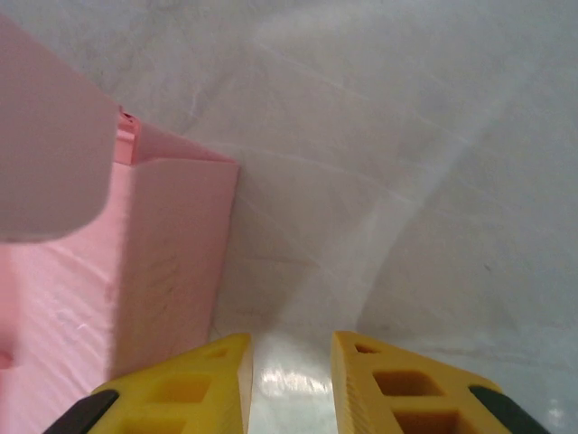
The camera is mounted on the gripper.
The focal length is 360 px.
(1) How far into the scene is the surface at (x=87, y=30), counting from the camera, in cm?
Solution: 11.8 cm
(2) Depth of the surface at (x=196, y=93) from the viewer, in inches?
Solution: 4.1 in
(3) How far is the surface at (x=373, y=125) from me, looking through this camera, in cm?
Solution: 8.7 cm
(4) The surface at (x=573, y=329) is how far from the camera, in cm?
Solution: 7.6 cm
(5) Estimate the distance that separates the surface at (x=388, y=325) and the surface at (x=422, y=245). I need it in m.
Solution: 0.022 m
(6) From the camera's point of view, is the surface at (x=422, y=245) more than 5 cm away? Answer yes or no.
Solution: Yes
